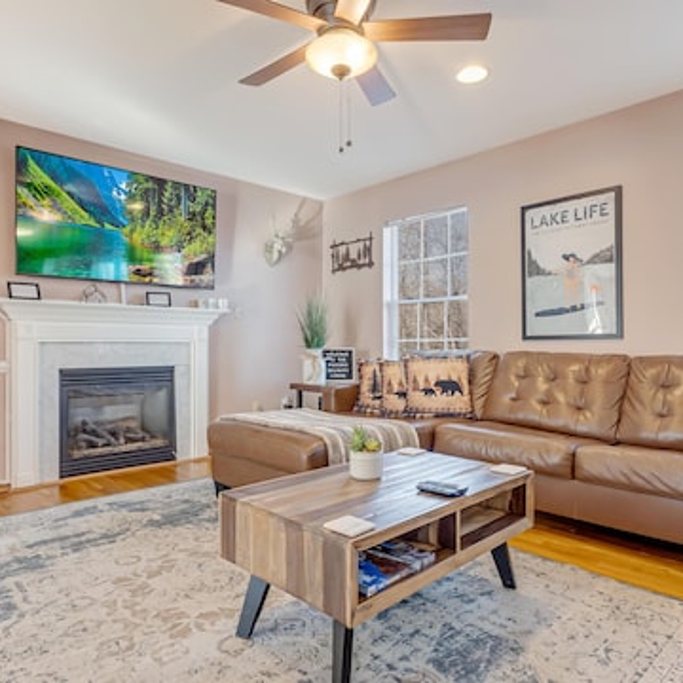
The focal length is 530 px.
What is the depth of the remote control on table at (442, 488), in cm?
184.0
